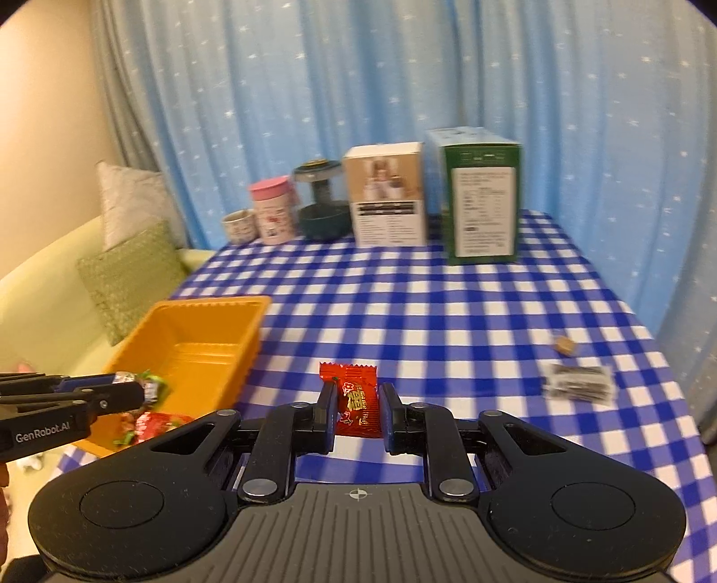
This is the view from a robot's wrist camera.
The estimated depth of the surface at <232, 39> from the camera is 76 centimeters.
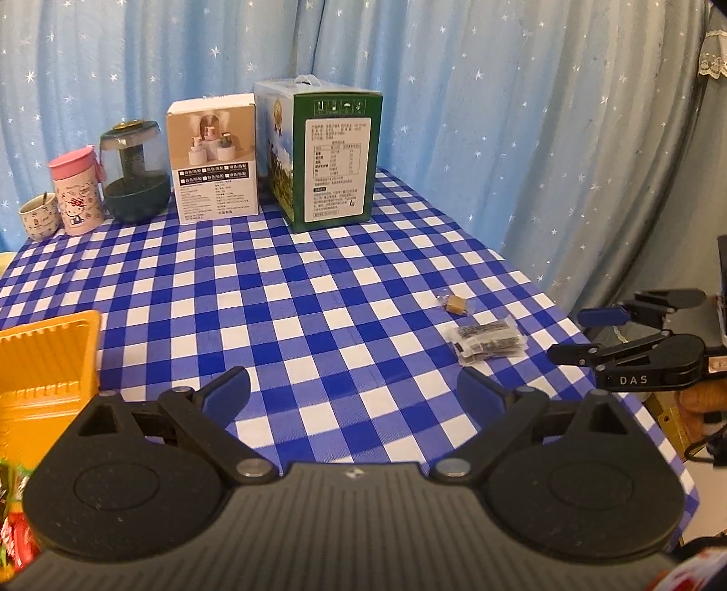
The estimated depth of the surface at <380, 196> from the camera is 62 centimeters.
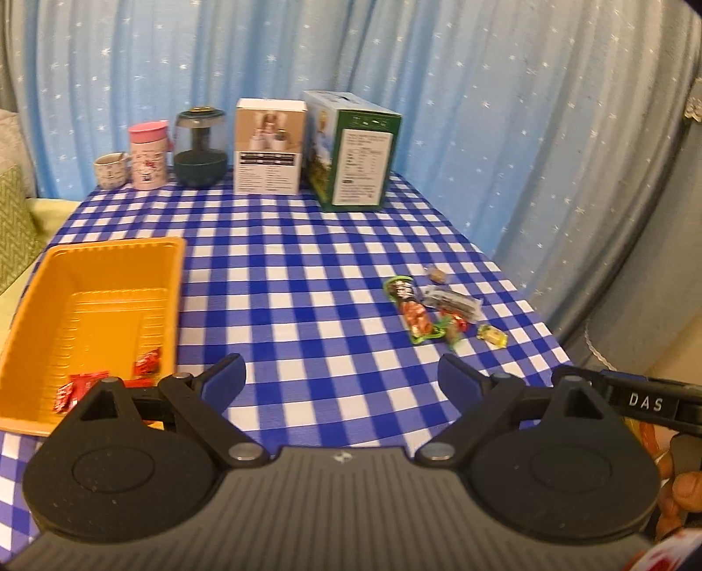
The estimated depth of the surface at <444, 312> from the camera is 45 centimeters.
